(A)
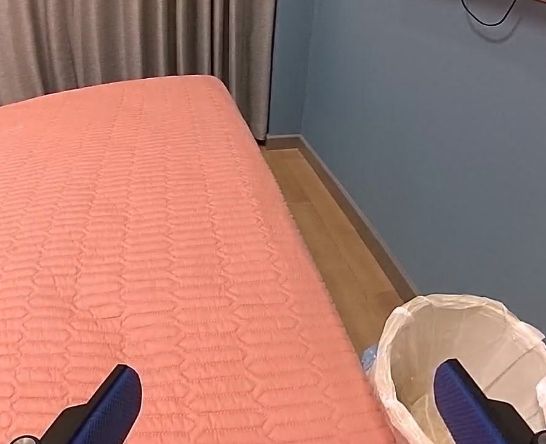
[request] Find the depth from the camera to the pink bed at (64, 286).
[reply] approximately 42 centimetres
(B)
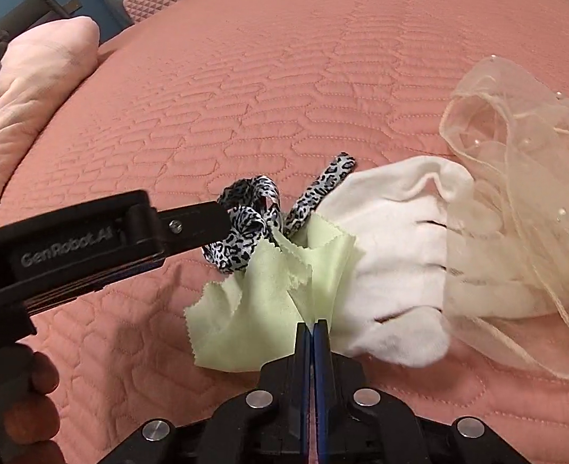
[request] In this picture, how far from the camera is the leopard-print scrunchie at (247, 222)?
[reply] approximately 16 centimetres
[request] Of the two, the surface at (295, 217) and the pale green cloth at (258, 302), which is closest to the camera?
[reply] the pale green cloth at (258, 302)
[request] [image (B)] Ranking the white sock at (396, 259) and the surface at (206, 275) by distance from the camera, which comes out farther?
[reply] the surface at (206, 275)
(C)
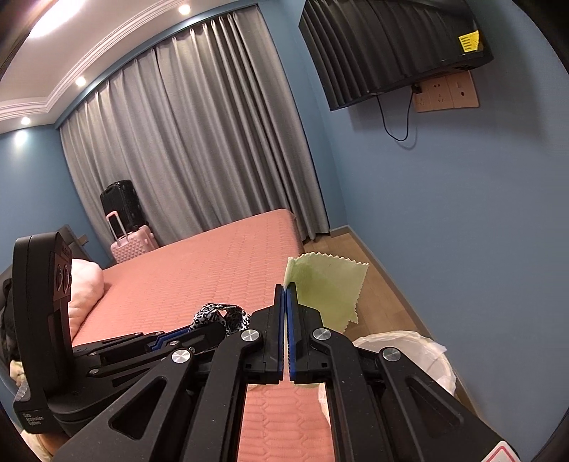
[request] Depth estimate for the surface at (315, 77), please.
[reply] approximately 118 centimetres
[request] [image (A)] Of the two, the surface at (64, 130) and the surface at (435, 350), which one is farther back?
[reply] the surface at (64, 130)
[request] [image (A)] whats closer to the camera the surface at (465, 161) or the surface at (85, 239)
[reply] the surface at (85, 239)
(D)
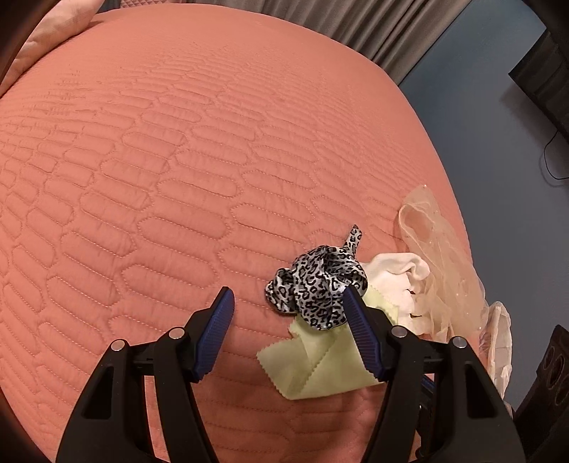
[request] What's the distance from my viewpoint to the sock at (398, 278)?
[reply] approximately 16 centimetres
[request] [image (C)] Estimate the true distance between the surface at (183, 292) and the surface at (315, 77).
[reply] approximately 148 centimetres
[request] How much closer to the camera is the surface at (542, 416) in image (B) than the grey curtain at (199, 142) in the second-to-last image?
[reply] 142 centimetres
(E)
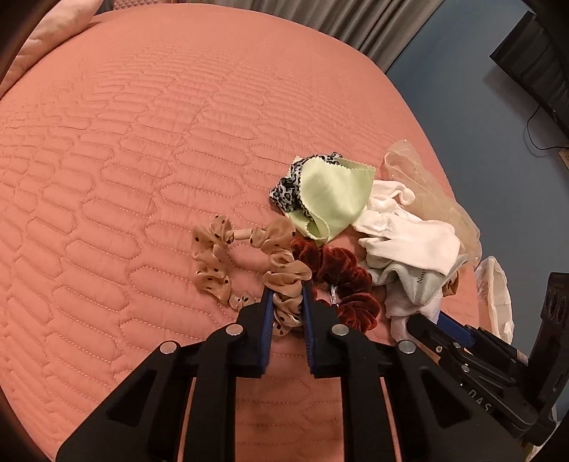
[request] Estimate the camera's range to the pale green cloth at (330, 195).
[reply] approximately 16 centimetres
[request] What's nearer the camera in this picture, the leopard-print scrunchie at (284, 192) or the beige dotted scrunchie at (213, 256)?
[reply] the beige dotted scrunchie
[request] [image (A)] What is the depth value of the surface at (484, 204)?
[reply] approximately 74 centimetres
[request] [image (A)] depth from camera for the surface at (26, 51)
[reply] approximately 121 centimetres
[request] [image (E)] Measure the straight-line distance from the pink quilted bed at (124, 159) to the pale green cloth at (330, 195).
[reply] approximately 18 centimetres
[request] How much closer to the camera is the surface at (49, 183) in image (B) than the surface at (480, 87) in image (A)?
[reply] 27 centimetres
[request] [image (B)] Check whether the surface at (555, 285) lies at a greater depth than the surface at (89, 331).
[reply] no
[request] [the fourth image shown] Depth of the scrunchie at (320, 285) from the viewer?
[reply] approximately 13 centimetres
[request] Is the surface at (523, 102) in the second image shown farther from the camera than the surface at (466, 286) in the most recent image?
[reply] no
